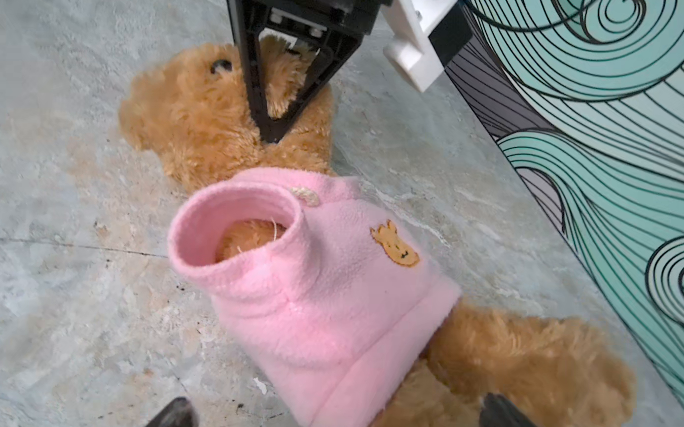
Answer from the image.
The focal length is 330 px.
**Question:** For this image, is the surface at column 5, row 407 less than 40 centimeters away from the camera? Answer yes or no.
**Answer:** yes

**Question:** what depth is the surface at column 658, row 159 at
**Answer:** 39.8 centimeters

**Question:** which is nearer, the surface at column 556, row 340 or the surface at column 602, row 274
**Answer:** the surface at column 556, row 340

**Question:** How far is the surface at column 602, row 274 located from the surface at column 5, row 407?
**Answer:** 59.2 centimeters

